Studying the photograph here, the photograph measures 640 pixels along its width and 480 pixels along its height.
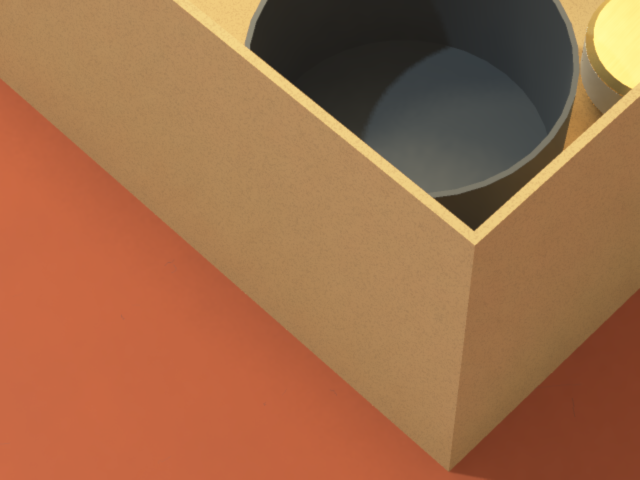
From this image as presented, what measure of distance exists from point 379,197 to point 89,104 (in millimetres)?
249

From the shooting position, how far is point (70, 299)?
1005mm

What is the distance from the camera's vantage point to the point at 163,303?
1003 millimetres

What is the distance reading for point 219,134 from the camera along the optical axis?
0.89 metres

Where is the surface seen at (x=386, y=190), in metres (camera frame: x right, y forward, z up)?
(0.028, 0.792, 0.021)

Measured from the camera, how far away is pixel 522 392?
96.1 cm

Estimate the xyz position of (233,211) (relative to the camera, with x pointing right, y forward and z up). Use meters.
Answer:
(-0.043, 0.941, 0.014)

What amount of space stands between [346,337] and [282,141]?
13.7cm

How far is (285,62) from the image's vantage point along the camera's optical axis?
3.426 ft

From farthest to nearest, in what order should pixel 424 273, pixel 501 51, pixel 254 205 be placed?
pixel 501 51, pixel 254 205, pixel 424 273

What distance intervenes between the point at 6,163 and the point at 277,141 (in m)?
0.26

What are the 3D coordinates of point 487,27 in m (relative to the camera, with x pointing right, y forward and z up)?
(0.092, 1.050, 0.117)

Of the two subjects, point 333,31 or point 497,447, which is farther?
point 333,31

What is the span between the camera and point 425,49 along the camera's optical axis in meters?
1.08

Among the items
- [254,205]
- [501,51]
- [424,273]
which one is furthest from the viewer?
[501,51]

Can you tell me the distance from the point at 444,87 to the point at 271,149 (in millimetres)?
233

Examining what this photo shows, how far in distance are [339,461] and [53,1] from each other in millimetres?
269

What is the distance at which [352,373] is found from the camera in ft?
3.16

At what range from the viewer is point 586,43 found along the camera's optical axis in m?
1.05

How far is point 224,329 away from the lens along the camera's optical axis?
0.99m

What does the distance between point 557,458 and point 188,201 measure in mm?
228

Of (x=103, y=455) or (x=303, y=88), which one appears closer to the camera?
(x=103, y=455)
